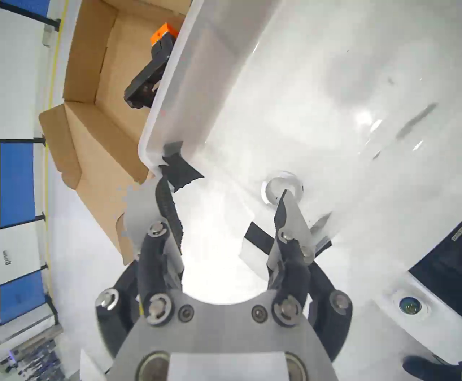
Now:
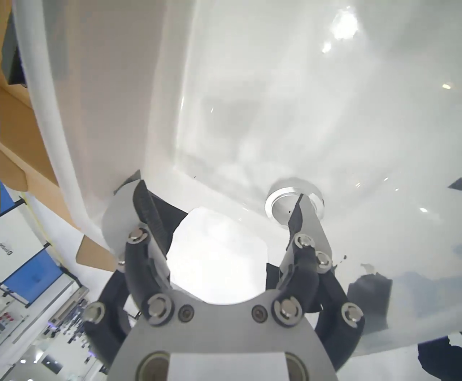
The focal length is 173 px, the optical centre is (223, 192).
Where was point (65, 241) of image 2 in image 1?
[63, 266]
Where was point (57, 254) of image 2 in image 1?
[49, 279]
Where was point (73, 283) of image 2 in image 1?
[51, 317]
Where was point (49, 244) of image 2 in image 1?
[46, 266]
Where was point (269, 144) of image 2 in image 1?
[267, 144]
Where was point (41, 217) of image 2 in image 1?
[52, 236]
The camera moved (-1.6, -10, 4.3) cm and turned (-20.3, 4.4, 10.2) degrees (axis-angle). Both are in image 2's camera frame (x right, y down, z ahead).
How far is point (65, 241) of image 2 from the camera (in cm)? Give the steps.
Match in image 1: (63, 266)
Lens distortion: too large to triangulate
Estimated depth ≈ 278.0 cm
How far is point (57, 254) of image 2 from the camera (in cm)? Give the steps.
Match in image 1: (49, 279)
Lens distortion: too large to triangulate
Estimated depth ≈ 347.9 cm
